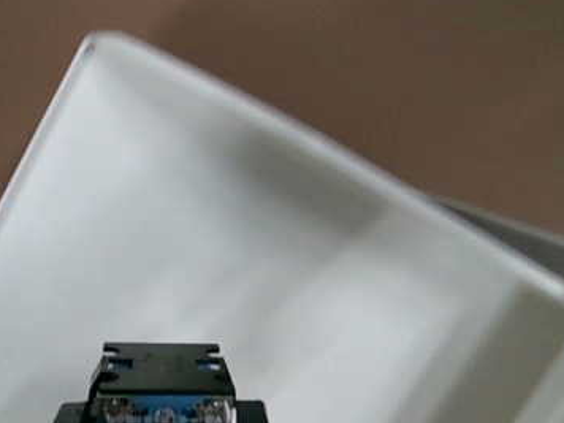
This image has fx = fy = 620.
**Estimate the true distance between point [132, 80] and the tray at [213, 240]. Reply in plain English.**
Around 7.0 cm.

**Find the real distance, not the image one, between point [29, 195] and point [19, 125]. Reply in plain English.**
About 8.5 cm, straight-line.

**Say whether point [263, 331] is located less than 40 cm from the camera that shot this. (yes/no)**
yes

**Work out how far point [374, 48] is from the camera's viewpoint. Reply in plain English.**
I'd estimate 33.2 cm.

**Distance of point [458, 13] relative to point [173, 168]? Reply in plain English.**
Estimated: 19.7 cm.

**From this vantage point, how far off is the tray at [213, 240]? Reply in plain English.**
It's roughly 24.3 cm from the lens.

**Which has the larger distance to the camera, point [458, 13] or point [173, 168]? Reply in plain English.**
The more distant is point [458, 13].

**Looking at this photo, would you say point [132, 80] is nearer to the camera than point [19, 125]? (yes/no)**
yes

